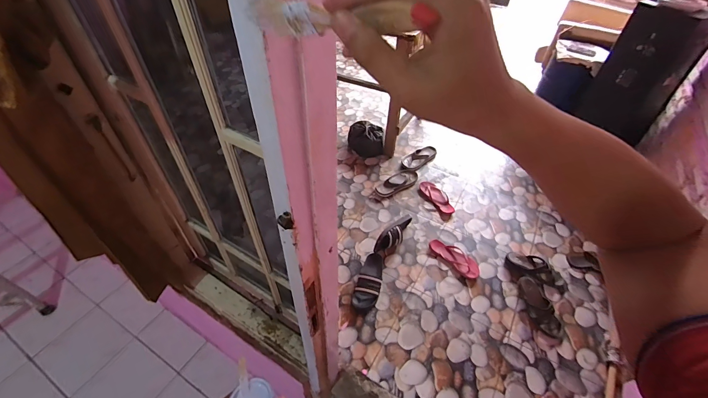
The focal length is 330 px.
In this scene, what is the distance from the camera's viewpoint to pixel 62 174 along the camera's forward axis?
68.9 centimetres

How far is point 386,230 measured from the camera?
5.154 feet

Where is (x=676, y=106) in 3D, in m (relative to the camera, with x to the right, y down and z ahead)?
(1.710, -0.492, 1.735)

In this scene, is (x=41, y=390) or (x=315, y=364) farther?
(x=41, y=390)

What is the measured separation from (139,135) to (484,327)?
133.5cm

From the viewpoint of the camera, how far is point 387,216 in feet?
5.394

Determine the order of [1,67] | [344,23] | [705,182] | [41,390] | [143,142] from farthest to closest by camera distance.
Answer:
1. [41,390]
2. [705,182]
3. [143,142]
4. [1,67]
5. [344,23]

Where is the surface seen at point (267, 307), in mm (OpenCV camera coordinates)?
(-297, 375, 1129)

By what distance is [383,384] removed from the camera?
3.752 ft

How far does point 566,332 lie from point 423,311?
1.773 ft

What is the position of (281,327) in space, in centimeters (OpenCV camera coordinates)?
(-23.9, 42.4, 108.2)

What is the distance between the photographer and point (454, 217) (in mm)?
1693

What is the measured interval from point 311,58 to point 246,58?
60mm

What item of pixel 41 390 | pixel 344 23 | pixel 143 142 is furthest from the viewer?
pixel 41 390

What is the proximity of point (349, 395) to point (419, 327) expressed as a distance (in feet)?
1.181

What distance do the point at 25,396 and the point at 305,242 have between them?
1792 millimetres

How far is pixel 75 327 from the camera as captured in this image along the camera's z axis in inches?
62.79

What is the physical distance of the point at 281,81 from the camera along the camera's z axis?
1.029ft

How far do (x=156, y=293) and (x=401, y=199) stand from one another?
1171 mm

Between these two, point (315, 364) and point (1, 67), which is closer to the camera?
point (1, 67)

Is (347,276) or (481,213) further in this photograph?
(481,213)

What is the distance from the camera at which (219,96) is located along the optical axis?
53.2cm

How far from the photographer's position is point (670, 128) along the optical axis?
179.5 cm
